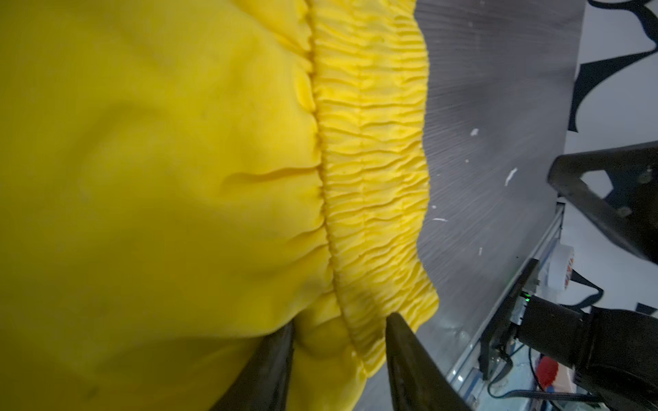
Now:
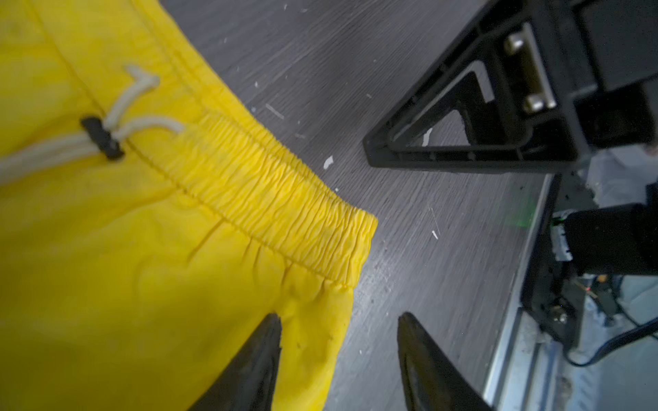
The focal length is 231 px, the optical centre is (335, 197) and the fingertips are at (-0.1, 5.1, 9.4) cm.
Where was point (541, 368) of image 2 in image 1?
[470, 385]
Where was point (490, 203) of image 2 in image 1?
[503, 254]
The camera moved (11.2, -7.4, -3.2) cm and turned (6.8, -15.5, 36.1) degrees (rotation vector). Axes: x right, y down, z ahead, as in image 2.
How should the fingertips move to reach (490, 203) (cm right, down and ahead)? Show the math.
Match in image 1: (503, 254)
Lens distortion: small
Without the rotation = (503, 254) rotated by (-6.8, 15.5, -36.1) degrees = (637, 133)
Parallax in x = 637 − 490 = 147 px
Pixels from centre = 637 − 335 = 302 px
Depth = (focal length × move right − pixels from centre × move ahead) / parallax = (231 × 11.2 − 302 × (-3.2)) / 147 = (2587.2 − (-966.4)) / 147 = 3553.6 / 147 = 24.2 cm
Right of the camera = (x − centre x) × depth / focal length = (490 − 335) × 24.2 / 231 = 16.2 cm
Down from the camera = (y − centre y) × depth / focal length = (203 − 197) × 24.2 / 231 = 0.6 cm
From the fingertips = (right, down, depth) − fingertips = (16.2, 0.6, 24.2) − (-0.1, 5.1, 9.4) = (16.3, -4.5, 14.8) cm
Would the fingertips close on that exact spot? no
